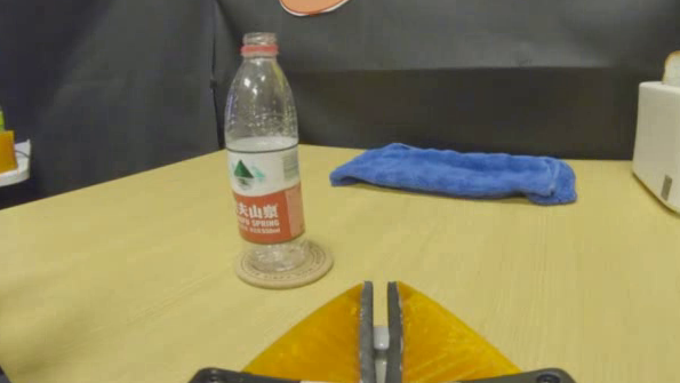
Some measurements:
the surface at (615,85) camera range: 44 cm
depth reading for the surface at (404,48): 67 cm
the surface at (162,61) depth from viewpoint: 100 cm
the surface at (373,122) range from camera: 77 cm
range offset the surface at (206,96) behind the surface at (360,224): 69 cm
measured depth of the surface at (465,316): 24 cm
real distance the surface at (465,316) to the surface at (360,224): 20 cm
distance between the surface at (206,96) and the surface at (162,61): 20 cm
